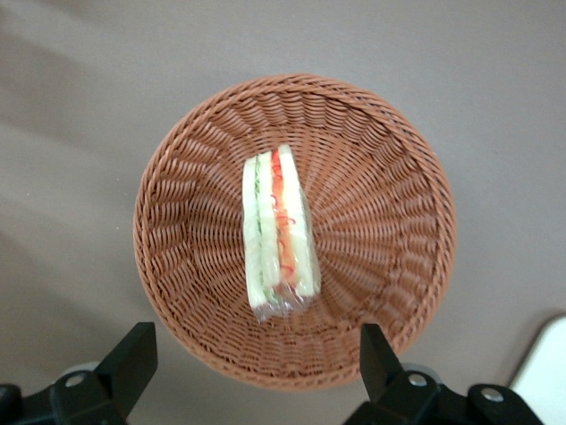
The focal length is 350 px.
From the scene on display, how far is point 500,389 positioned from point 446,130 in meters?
0.302

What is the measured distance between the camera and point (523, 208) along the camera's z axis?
0.351 m

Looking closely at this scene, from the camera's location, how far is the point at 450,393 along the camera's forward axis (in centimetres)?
10.5

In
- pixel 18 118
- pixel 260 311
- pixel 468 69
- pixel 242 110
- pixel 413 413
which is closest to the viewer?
pixel 413 413

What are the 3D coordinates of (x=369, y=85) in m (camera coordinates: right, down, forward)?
(0.086, -0.126, 0.343)

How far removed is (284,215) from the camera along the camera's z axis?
26.5 cm

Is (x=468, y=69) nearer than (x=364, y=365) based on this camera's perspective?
No

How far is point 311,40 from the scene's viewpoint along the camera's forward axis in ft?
1.120

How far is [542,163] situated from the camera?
34.4 cm

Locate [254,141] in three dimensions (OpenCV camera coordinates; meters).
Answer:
(-0.028, -0.070, 0.347)

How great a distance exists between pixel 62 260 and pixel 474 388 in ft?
1.372

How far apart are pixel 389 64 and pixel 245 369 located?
1.084 feet

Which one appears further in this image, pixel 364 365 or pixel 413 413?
pixel 364 365

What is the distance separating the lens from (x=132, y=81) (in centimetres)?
35.6

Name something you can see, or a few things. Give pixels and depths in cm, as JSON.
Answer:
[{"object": "wicker basket", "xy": [392, 177], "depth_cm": 33.7}, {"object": "wrapped sandwich", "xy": [277, 233], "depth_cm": 25.9}]

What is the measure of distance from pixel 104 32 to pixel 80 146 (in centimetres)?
11.7

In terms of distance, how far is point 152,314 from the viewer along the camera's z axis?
389mm

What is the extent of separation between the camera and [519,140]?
0.343 m
